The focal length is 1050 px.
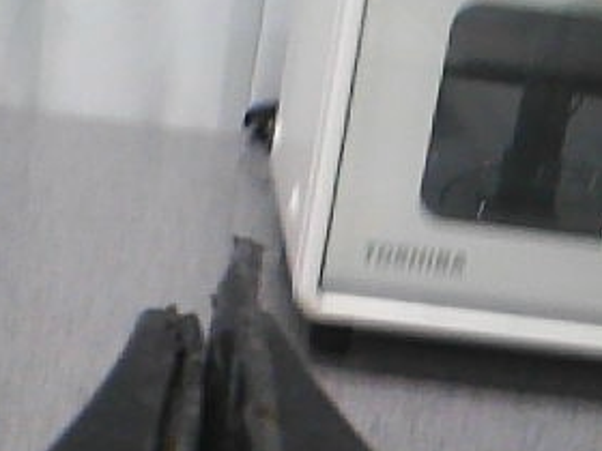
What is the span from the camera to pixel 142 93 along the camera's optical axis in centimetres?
77.2

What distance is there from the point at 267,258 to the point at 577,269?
0.175m

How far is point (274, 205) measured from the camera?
0.646m

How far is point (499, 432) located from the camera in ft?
1.347

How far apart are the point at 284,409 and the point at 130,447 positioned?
0.015m

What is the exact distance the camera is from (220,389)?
4.44 inches

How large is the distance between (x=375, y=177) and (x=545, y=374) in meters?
0.123

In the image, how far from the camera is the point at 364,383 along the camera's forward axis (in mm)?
432

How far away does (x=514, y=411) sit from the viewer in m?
0.430

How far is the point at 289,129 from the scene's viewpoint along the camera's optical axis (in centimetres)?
53.5

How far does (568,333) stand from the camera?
423mm

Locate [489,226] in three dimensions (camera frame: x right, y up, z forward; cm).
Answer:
(7.3, 0.0, 42.1)

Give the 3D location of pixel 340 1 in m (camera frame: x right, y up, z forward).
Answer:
(0.015, 0.084, 0.390)

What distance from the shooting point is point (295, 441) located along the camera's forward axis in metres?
0.091

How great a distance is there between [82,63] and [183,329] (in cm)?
66.9

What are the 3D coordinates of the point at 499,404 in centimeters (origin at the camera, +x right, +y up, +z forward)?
(7.8, -7.0, 43.2)
